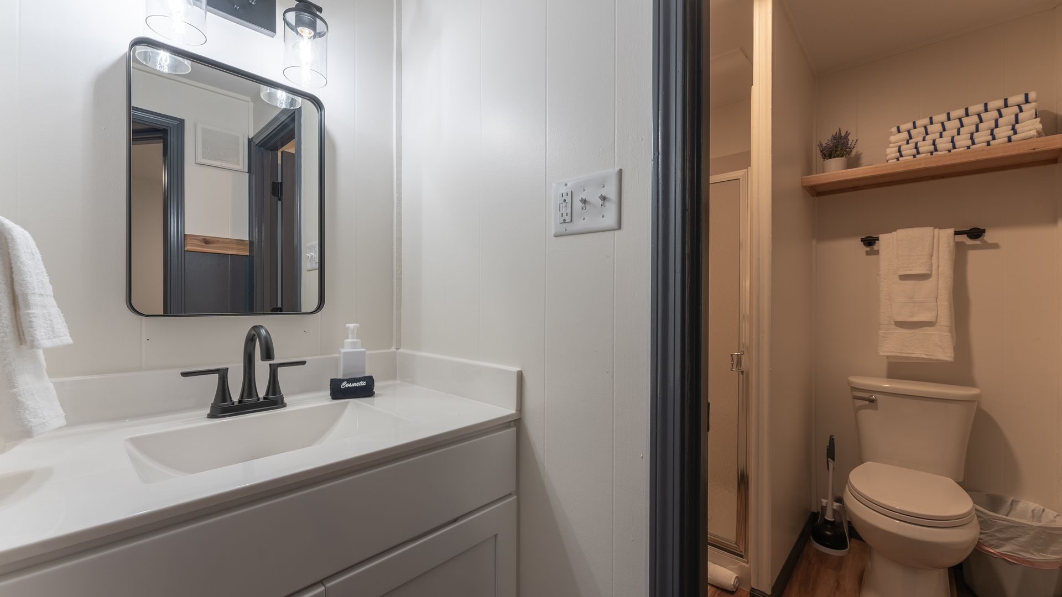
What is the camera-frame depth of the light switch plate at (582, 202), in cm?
89.4
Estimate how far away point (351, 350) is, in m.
1.149
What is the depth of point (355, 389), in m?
1.113
